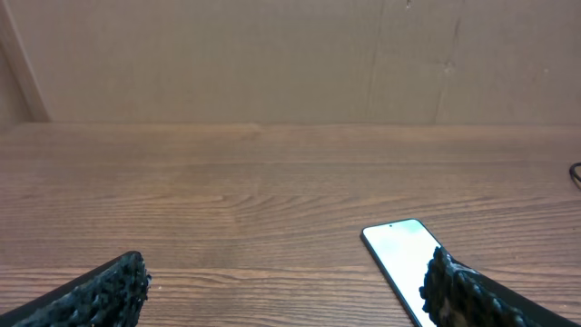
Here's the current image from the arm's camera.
Camera distance of the phone?
Options: 12.6 inches | 8.1 inches | 5.2 inches
Answer:
12.6 inches
how much to nudge the hand left or right for the phone
Options: left by 4.7 inches | right by 4.7 inches
Answer:
right by 4.7 inches
